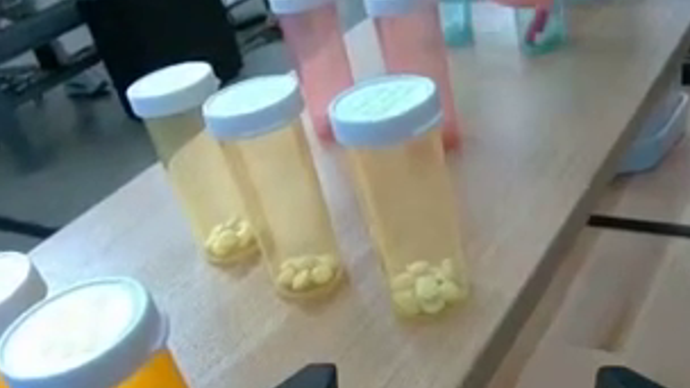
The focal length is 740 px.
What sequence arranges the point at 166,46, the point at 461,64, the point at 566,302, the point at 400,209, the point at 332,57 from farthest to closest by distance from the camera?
the point at 166,46
the point at 566,302
the point at 461,64
the point at 332,57
the point at 400,209

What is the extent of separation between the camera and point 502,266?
0.681ft

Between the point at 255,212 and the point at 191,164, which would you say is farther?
the point at 191,164

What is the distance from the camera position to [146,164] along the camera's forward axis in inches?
116.54

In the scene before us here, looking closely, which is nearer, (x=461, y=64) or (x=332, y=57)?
(x=332, y=57)

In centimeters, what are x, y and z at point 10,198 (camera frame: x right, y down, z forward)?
(-128.8, 2.7, 298.7)

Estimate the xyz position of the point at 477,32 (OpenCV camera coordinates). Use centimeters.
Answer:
(7.0, -8.3, 38.8)

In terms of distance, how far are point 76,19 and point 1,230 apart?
1141mm

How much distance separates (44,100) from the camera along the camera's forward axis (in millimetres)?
3979

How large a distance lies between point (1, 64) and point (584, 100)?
350.0cm

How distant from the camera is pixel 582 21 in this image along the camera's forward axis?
14.36 inches

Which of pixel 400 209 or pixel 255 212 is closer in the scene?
pixel 400 209

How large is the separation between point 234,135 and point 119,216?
0.408 ft

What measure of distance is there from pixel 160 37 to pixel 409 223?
3211 millimetres

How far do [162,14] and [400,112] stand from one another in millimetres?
3249

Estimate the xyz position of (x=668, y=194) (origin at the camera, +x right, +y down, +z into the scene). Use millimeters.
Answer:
(215, 0, 472)

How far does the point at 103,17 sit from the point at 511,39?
3.080 metres

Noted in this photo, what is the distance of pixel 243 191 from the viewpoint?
0.208m

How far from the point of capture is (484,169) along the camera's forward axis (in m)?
0.260

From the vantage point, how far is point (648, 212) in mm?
460

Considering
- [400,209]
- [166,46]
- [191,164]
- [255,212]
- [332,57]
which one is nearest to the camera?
[400,209]

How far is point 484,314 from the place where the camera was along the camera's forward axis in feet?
0.627

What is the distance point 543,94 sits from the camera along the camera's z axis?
30.4 cm
